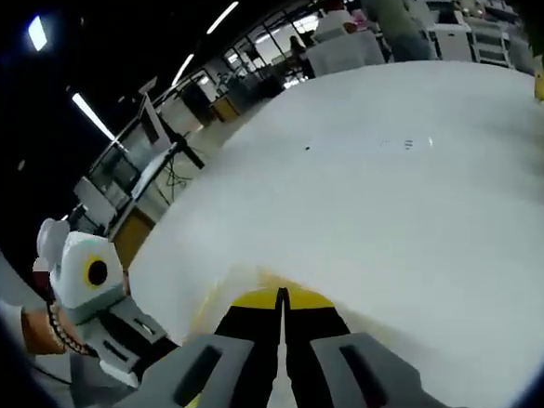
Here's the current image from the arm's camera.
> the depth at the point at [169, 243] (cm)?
From the viewpoint of this photo, the point at [169, 243] is 49 cm away.
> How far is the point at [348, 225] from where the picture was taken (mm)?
Relative to the camera, the point at [348, 225] sits at a depth of 237 mm.
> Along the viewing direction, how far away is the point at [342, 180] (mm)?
The z-distance from the camera to the point at [342, 180] is 293 mm.
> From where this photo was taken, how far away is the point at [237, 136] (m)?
The depth of the point at [237, 136] is 0.80 m.
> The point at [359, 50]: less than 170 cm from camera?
Yes.
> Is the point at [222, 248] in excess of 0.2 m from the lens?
Yes.
